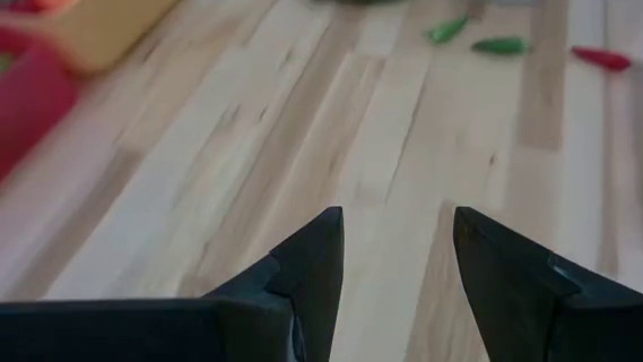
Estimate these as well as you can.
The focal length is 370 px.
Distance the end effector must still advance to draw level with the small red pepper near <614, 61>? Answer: 0.273 m.
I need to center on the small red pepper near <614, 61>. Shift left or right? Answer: Right.
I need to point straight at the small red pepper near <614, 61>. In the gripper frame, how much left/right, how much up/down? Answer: Right: 0.234 m, up: 0.027 m.
